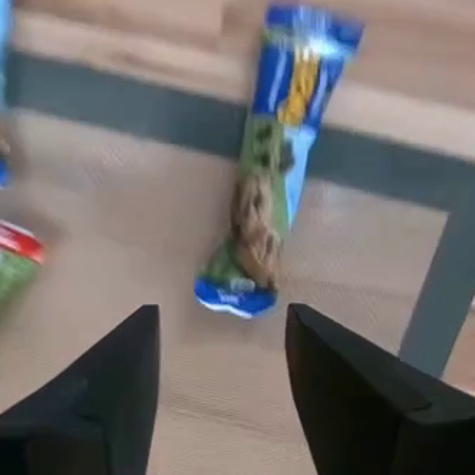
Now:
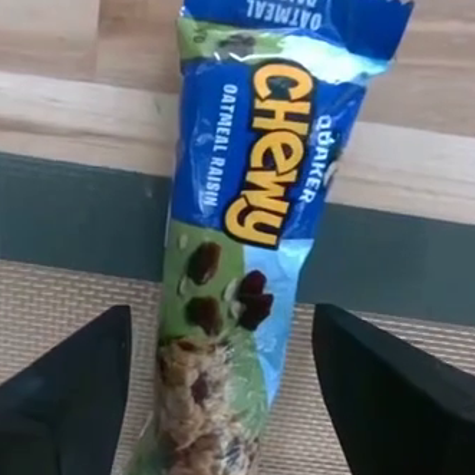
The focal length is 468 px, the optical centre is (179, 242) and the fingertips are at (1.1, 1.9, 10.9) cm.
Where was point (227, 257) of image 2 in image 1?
[276, 132]
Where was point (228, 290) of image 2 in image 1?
[275, 149]
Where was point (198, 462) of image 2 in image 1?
[251, 247]
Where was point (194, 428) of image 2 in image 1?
[251, 222]
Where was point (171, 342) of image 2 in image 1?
[246, 174]
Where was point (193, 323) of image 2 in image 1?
[257, 163]
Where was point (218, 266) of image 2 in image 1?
[272, 135]
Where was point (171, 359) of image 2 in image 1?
[247, 185]
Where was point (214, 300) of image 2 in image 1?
[268, 153]
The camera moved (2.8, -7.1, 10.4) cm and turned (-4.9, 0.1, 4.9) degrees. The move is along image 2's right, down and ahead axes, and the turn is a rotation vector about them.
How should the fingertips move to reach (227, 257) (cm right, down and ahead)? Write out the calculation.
Same point in image 1: (276, 132)
Lens distortion: small
Without the rotation = (276, 132) rotated by (4.9, -0.1, -4.9) degrees = (266, 81)
Disparity in y = 81 - 257 = -176 px
Pixels from centre = 81 - 242 = -161 px
Depth = (focal length · move down - pixels from centre · move ahead) / disparity = (468 · (-7.1) - (-161) · 10.4) / (-176) = (-3322.8 - (-1674.4)) / (-176) = -1648.4 / (-176) = 9.4 cm
Right of the camera = (x - centre x) · depth / focal length = (227 - 179) · 9.4 / 468 = 1.0 cm
Down from the camera = (y - centre y) · depth / focal length = (257 - 242) · 9.4 / 468 = 0.3 cm
From the fingertips = (right, down, depth) - fingertips = (1.0, 0.3, 9.4) - (1.1, 1.9, 10.9) = (-0.1, -1.6, -1.5) cm
Between the fingers? no
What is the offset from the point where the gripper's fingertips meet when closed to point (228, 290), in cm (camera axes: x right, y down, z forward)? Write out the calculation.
Same point in image 1: (275, 149)
Lens distortion: small
Without the rotation = (275, 149) rotated by (4.9, -0.1, -4.9) degrees = (266, 99)
Disparity in y = 99 - 290 = -191 px
Pixels from centre = 99 - 242 = -143 px
Depth = (focal length · move down - pixels from centre · move ahead) / disparity = (468 · (-7.1) - (-143) · 10.4) / (-191) = (-3322.8 - (-1487.2)) / (-191) = -1835.6 / (-191) = 9.6 cm
Right of the camera = (x - centre x) · depth / focal length = (228 - 179) · 9.6 / 468 = 1.0 cm
Down from the camera = (y - centre y) · depth / focal length = (290 - 242) · 9.6 / 468 = 1.0 cm
From the fingertips = (right, down, depth) - fingertips = (1.0, 1.0, 9.6) - (1.1, 1.9, 10.9) = (-0.1, -0.9, -1.3) cm
Between the fingers? maybe
